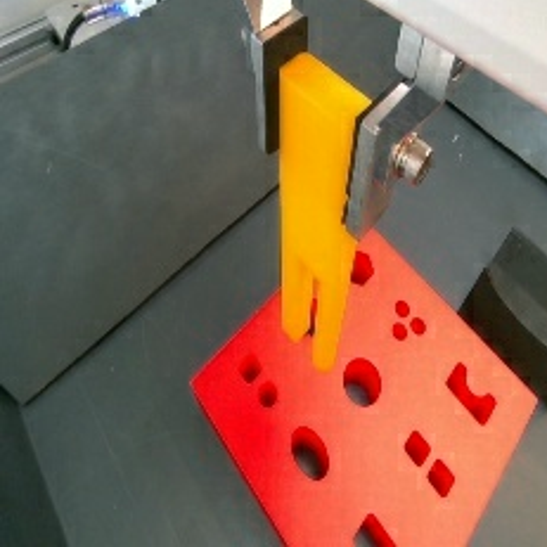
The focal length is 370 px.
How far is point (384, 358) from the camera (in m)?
0.358
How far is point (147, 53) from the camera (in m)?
0.399
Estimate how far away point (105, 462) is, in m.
0.354
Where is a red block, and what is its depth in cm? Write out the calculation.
Position in the image: (415, 425)
Edges: (268, 516), (467, 327)
Span in pixels = sqrt((467 - 268)^2 + (516 - 327)^2) = 274 px
Actual span ≈ 23.4 cm
Depth = focal length * actual span / span in pixels = 370 * 23.4 / 274 = 31.6 cm
